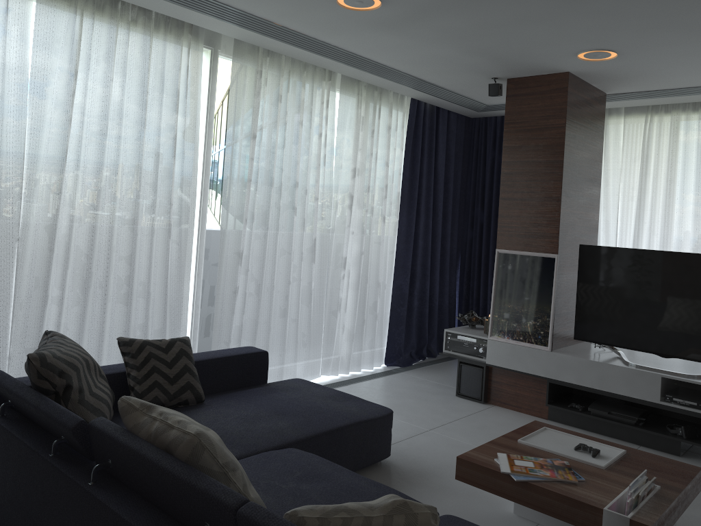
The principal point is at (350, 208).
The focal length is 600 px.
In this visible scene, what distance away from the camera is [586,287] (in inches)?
174

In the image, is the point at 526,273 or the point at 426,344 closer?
the point at 526,273

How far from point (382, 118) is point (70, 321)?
316 centimetres

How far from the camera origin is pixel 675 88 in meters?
4.73

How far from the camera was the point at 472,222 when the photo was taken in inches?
257

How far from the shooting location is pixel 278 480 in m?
2.35

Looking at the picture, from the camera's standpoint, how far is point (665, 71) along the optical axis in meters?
4.28

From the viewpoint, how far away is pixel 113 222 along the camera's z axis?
3682 mm

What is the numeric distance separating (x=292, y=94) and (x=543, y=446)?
10.0 ft

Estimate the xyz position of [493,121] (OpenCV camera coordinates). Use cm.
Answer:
(152, -92, 639)

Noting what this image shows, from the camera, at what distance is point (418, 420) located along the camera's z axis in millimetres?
4199

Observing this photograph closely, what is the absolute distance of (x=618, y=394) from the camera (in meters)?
4.03

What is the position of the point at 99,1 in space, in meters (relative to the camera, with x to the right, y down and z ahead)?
(-1.49, -1.24, 3.59)

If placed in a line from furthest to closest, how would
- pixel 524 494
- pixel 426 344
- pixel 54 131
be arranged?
1. pixel 426 344
2. pixel 54 131
3. pixel 524 494

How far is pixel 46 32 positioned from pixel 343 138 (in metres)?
2.44

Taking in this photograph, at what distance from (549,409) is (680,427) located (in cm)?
86

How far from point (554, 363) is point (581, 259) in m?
0.78

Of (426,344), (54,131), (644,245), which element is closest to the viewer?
(54,131)

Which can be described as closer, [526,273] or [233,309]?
[233,309]

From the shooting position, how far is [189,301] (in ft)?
13.9

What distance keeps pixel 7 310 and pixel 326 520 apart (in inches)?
99.4

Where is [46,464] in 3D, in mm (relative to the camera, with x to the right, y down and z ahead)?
(-1063, 892, 2117)

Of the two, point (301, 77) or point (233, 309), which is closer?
point (233, 309)
